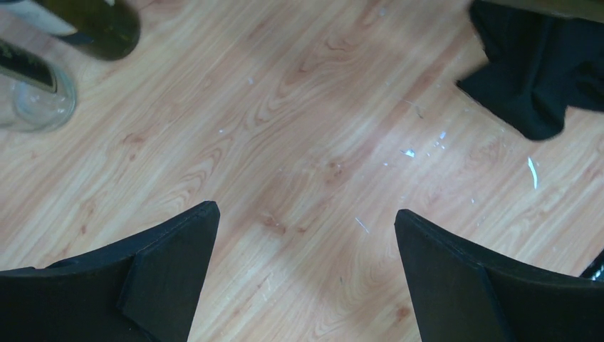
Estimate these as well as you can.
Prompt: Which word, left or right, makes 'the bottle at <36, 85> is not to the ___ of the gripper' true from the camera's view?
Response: Right

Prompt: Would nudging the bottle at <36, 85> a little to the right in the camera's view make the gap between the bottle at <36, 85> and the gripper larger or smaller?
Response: Smaller

